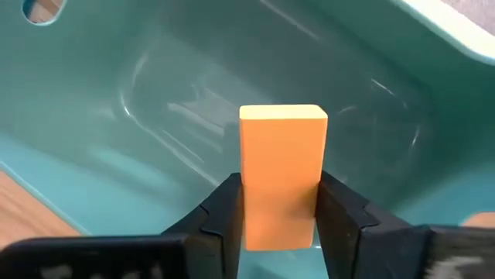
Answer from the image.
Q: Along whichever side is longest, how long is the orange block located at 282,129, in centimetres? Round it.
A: Around 6cm, longest side.
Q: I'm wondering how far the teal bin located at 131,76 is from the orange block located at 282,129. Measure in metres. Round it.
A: 0.12m or so.
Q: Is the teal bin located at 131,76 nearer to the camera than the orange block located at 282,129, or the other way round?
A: The orange block sits closer.
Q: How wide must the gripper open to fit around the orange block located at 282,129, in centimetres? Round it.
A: Roughly 3cm.
